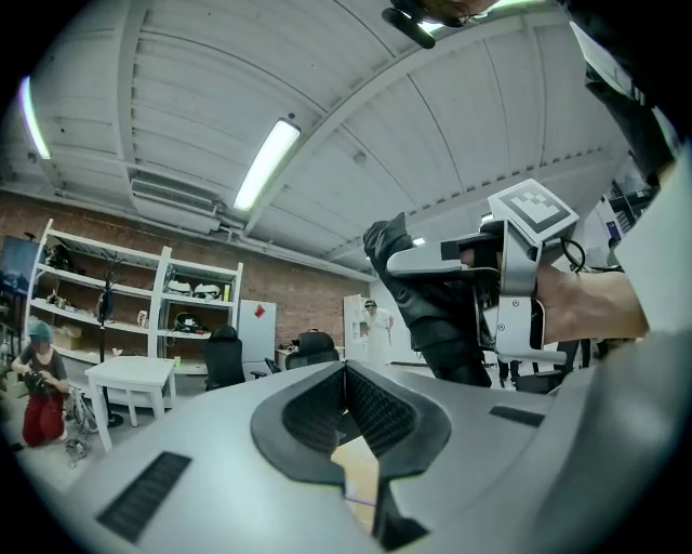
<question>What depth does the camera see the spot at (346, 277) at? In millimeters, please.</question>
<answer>4569 mm</answer>
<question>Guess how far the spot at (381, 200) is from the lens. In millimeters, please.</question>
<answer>2310 mm</answer>
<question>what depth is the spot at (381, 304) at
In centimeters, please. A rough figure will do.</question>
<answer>488 cm</answer>
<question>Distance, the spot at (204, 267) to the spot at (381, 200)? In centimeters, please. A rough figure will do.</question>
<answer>266 cm</answer>
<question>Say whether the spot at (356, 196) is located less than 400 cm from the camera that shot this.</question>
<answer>Yes</answer>
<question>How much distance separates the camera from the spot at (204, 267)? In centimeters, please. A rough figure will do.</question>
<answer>174 cm</answer>
